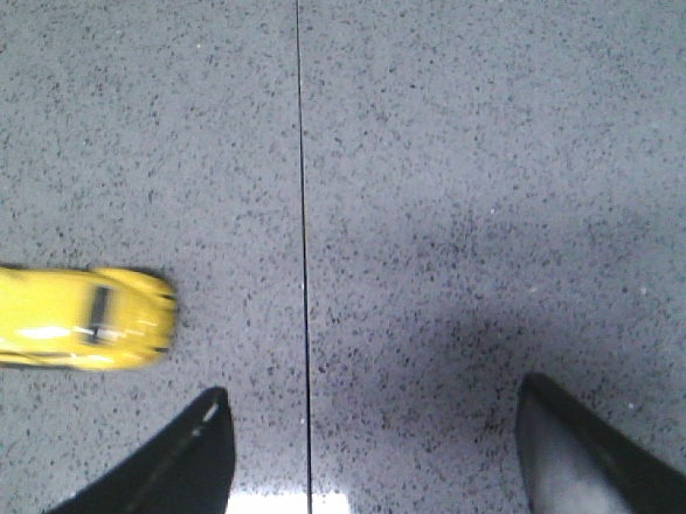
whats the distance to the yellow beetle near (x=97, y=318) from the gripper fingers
175 mm.
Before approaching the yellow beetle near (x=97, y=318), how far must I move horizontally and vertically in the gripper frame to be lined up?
119 mm left and 35 mm down.
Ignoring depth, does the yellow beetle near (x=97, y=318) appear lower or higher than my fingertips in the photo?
Higher.
